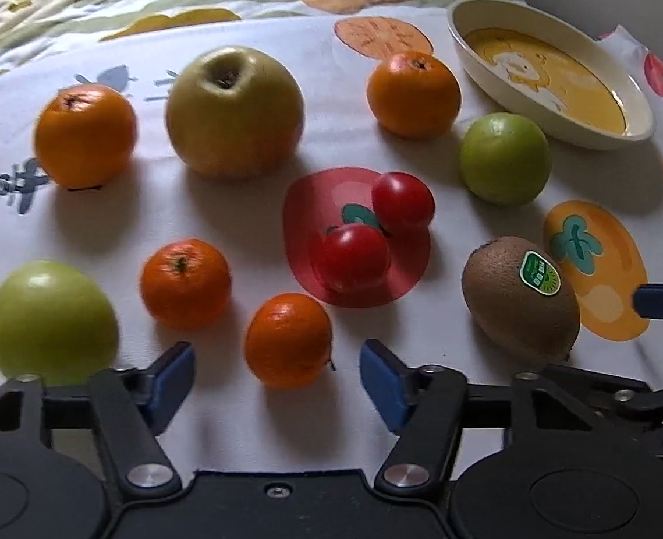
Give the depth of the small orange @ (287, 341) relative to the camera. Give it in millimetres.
156 mm or so.
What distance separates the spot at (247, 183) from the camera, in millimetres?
Approximately 231 mm.
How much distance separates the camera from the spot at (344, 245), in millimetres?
Looks like 188 mm.
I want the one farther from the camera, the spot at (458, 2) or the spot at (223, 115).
The spot at (458, 2), it's more distant.
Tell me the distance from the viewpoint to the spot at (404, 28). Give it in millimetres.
Around 346 mm.
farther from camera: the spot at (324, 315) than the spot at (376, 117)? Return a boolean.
false
